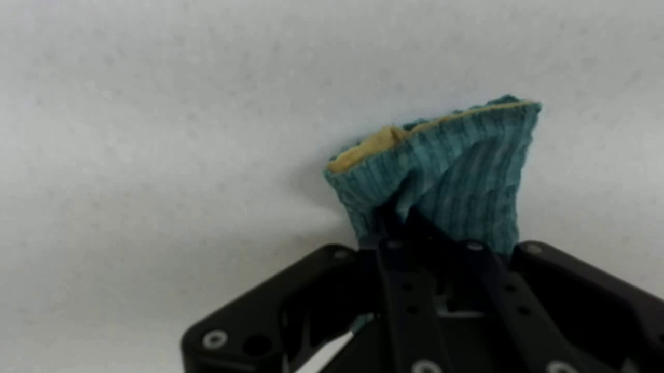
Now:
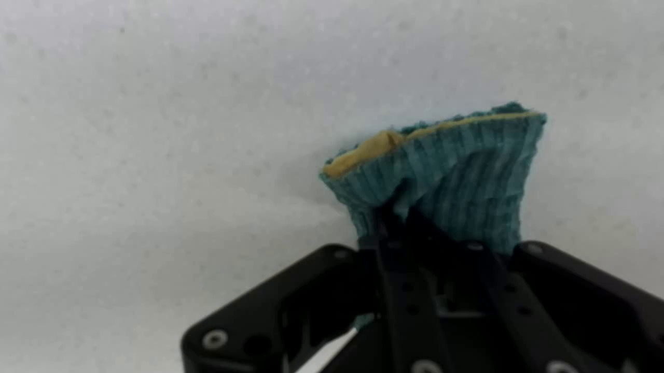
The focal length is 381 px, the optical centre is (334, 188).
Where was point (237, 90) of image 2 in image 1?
out of view
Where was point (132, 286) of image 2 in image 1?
out of view
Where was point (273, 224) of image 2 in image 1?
[133, 135]
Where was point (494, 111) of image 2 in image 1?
moved
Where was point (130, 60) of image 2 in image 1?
out of view
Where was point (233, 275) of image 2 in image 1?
[90, 204]
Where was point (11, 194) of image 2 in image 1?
out of view
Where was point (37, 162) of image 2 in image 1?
out of view
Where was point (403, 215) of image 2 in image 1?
on the gripper
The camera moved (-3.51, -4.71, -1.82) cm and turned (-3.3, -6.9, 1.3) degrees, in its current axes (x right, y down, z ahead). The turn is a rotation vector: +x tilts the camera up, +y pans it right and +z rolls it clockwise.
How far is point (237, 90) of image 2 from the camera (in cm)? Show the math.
In image 1: out of view, so can't triangulate
Depth ≈ 15.5 cm
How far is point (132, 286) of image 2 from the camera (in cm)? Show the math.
In image 1: out of view, so can't triangulate
Depth ≈ 21.3 cm
